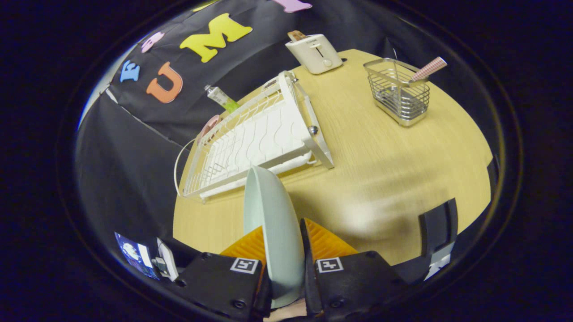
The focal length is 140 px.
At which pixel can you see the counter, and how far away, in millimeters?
(381, 147), 179 millimeters

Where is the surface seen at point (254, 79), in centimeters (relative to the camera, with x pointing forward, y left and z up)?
(63.6, 19.5, 53.5)

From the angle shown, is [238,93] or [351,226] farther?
[238,93]

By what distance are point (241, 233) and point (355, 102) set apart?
1.248 feet

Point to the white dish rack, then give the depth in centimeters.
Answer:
(259, 139), 34.6 centimeters

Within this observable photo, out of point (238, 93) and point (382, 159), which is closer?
point (382, 159)

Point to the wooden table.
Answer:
[381,170]

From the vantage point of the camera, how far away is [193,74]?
0.509m

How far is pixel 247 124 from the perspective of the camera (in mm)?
427

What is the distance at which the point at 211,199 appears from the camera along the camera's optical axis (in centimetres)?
35.7

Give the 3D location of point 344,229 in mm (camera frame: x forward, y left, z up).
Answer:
(153, -67, -92)

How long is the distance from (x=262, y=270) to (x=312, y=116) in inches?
11.45

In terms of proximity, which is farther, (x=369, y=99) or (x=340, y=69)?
(x=340, y=69)

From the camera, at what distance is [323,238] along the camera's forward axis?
10.0 centimetres

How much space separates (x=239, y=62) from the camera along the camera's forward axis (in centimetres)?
52.1

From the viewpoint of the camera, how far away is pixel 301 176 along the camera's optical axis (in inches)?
9.18

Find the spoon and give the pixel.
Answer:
[429,68]

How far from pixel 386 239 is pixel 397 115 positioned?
20.2cm

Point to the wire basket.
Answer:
[398, 91]

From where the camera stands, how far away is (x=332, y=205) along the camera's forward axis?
179 millimetres

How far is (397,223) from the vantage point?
118mm

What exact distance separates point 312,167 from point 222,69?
782 millimetres

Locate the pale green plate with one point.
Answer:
[273,224]
